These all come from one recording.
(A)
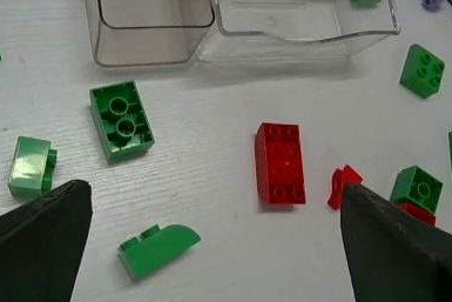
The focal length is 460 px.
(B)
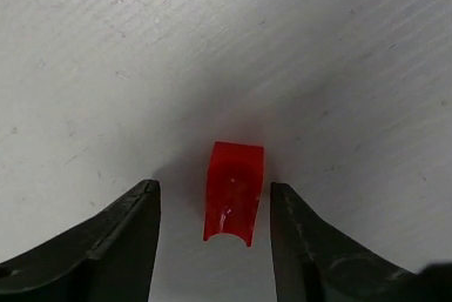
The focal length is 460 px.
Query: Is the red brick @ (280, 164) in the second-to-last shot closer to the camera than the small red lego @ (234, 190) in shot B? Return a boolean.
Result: false
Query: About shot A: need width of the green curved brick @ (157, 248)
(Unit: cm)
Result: 2.5cm
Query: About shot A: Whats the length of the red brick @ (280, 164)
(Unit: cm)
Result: 6.2cm
